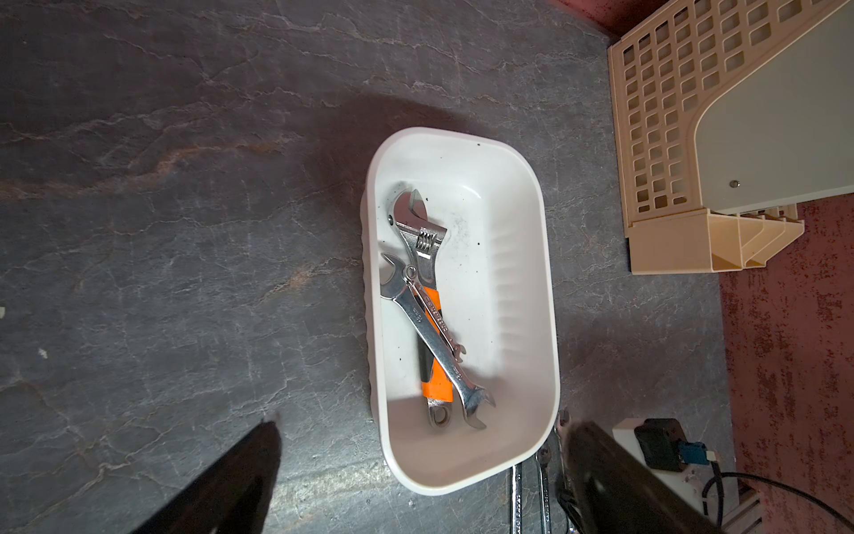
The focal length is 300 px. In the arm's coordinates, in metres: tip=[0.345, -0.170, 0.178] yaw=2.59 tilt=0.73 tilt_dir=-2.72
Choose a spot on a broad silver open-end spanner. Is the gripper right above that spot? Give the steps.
Broad silver open-end spanner: at (396, 290)
Where the gripper would land: (331, 354)
Offset right in the image ≈ 0.049 m
Offset up in the image ≈ 0.049 m
Image right, in the arm's axes = (cos(yaw), sin(yaw)) = (cos(2.59), sin(2.59)) = (-0.852, 0.524)
Image up, in the arm's axes = (-sin(yaw), cos(yaw)) = (-0.524, -0.852)
Move = offset right × image right + offset up × image up = 0.049 × (-0.852, 0.524) + 0.049 × (-0.524, -0.852) = (-0.067, -0.016) m
New position = tip + move = (0.345, -0.170) + (-0.067, -0.016) = (0.278, -0.186) m
Distance to move = √((-0.067)² + (-0.016)²) = 0.069 m
Lined up (within 0.02 m)? 0.069 ≥ 0.02, so no
